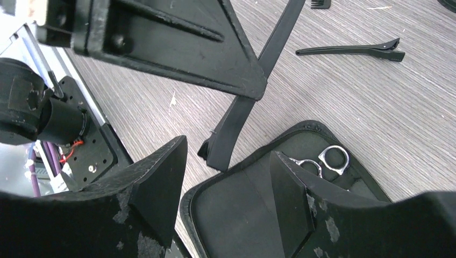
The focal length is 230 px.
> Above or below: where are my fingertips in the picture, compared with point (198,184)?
above
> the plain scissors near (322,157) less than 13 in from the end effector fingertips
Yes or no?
yes
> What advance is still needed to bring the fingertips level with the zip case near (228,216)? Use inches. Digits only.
0.4
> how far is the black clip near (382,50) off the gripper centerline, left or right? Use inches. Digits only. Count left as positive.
-6.9
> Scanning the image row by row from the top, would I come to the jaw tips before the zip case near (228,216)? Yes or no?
yes
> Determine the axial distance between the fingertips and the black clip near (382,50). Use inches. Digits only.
6.0
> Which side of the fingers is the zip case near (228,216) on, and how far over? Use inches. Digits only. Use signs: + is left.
-0.1
